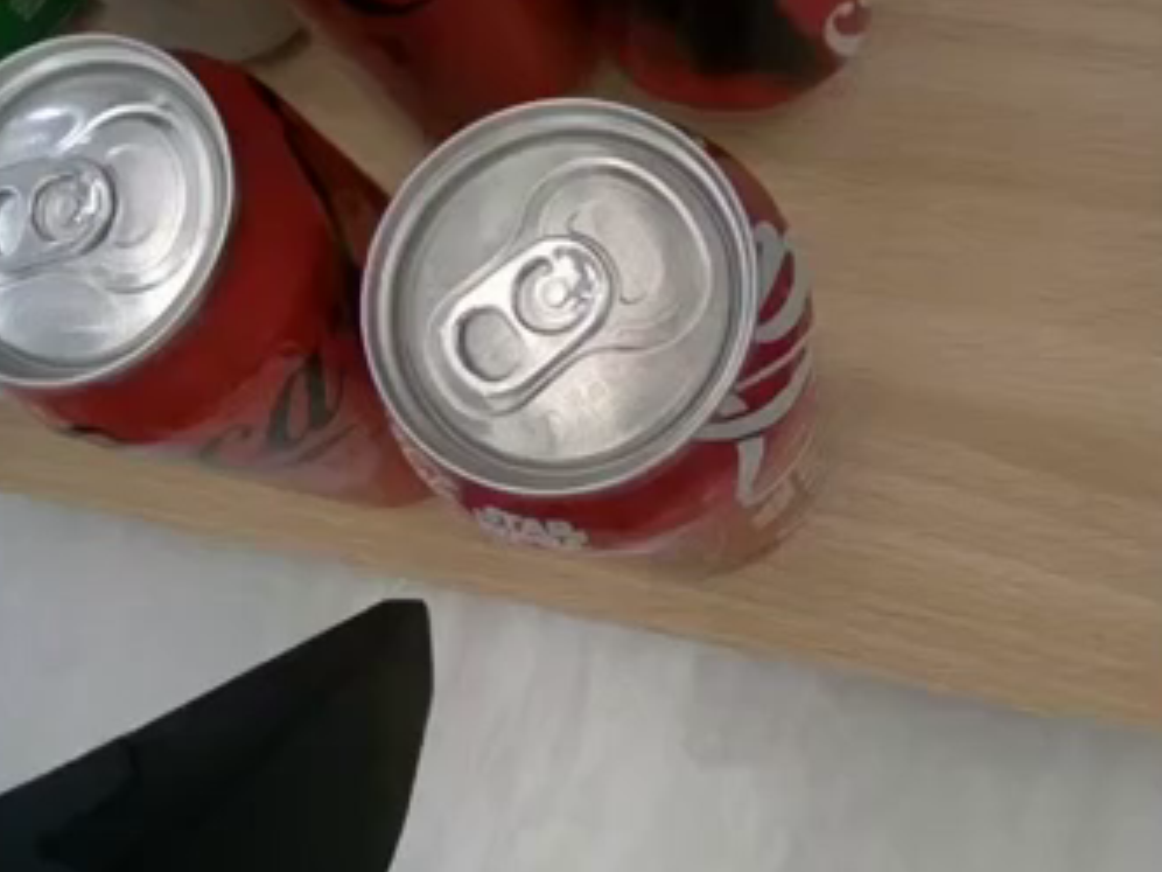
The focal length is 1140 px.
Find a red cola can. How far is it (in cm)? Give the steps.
Pixel: (138, 208)
Edge pixels: (142, 447), (233, 69)
Apparent span = √((233 − 142)² + (447 − 69)²) = 389 px
Real span ≈ 5.9 cm
Distance = focal length × real span / apparent span = 1140 × 5.9 / 389 = 17.3 cm
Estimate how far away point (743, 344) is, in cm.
14.5
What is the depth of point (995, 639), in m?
0.25
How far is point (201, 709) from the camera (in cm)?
8.2
